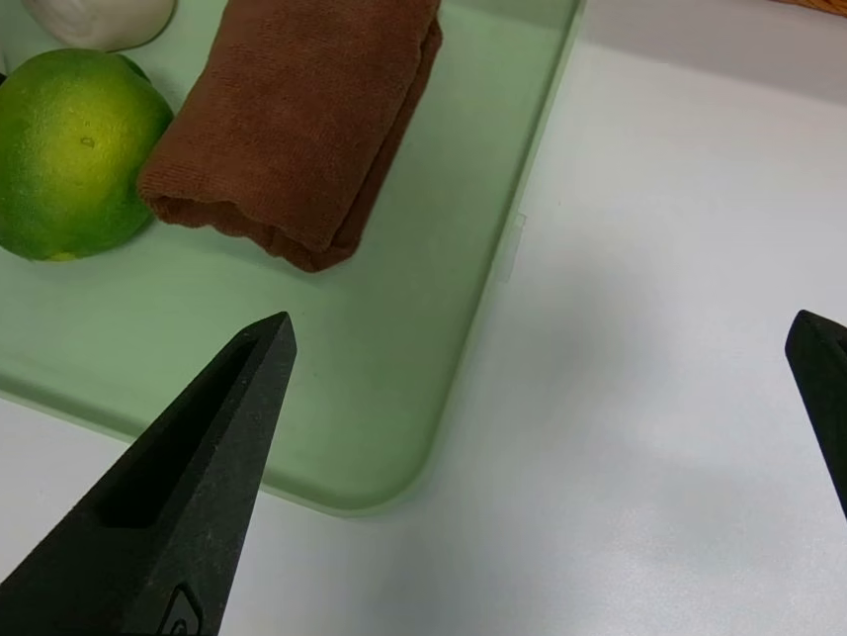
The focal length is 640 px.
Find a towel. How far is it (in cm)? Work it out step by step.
Position in the image: (265, 169)
Edge pixels: (203, 69), (396, 151)
Size in pixels = sqrt((396 - 203)^2 + (151 - 69)^2) = 210 px
Physical size: about 7.8 cm
Distance = focal length * physical size / size in pixels = 640 * 7.8 / 210 = 23.8 cm
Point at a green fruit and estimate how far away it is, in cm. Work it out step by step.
Position in the image: (76, 117)
Edge pixels: (43, 259), (92, 51)
Size in pixels = sqrt((92 - 43)^2 + (259 - 51)^2) = 214 px
Physical size: about 7.9 cm
Distance = focal length * physical size / size in pixels = 640 * 7.9 / 214 = 23.6 cm
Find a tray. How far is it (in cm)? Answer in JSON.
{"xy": [80, 337], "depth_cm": 27.6}
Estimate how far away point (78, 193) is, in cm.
23.1
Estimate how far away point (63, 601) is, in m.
0.062
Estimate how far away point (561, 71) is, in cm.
27.8
